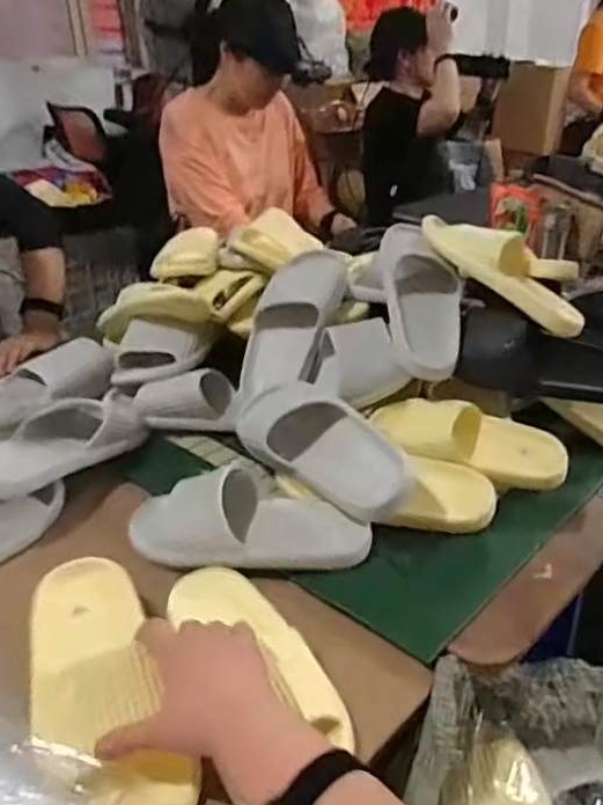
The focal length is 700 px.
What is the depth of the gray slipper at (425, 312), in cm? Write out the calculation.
Edge pixels: (412, 226), (436, 382)
Actual size parallel to the image plane ≈ 21.4 cm
Apparent size = √((436 − 412)² + (382 − 226)²) = 158 px
Distance from the camera = focal length × actual size / apparent size = 700 × 21.4 / 158 = 94.8 cm
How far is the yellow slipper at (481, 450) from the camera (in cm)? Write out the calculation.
Edge pixels: (377, 408), (565, 478)
Actual size parallel to the image plane ≈ 24.9 cm
Apparent size = √((565 − 377)² + (478 − 408)²) = 201 px
Distance from the camera = focal length × actual size / apparent size = 700 × 24.9 / 201 = 86.7 cm
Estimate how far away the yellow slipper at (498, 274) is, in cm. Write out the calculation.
Edge pixels: (423, 217), (585, 324)
Actual size parallel to the image plane ≈ 25.7 cm
Apparent size = √((585 − 423)² + (324 − 217)²) = 194 px
Distance from the camera = focal length × actual size / apparent size = 700 × 25.7 / 194 = 92.7 cm
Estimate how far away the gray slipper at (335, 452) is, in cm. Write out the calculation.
Edge pixels: (243, 406), (402, 502)
Actual size parallel to the image plane ≈ 22.2 cm
Apparent size = √((402 − 243)² + (502 − 406)²) = 186 px
Distance from the camera = focal length × actual size / apparent size = 700 × 22.2 / 186 = 83.5 cm
